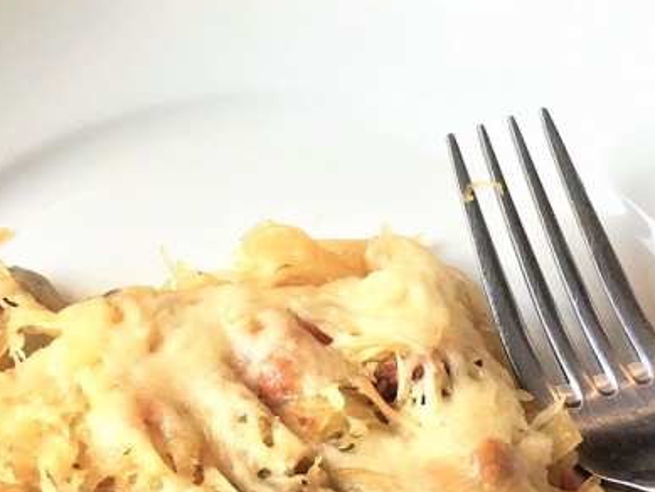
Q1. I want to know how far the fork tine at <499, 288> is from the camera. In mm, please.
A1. Looks like 415 millimeters.

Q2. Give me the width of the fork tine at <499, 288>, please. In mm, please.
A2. Close to 4 millimeters.

